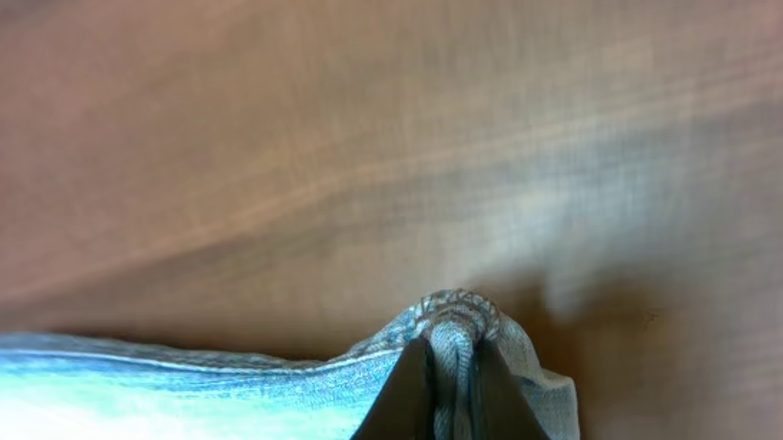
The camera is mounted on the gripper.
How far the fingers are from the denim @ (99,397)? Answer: 17.3 cm
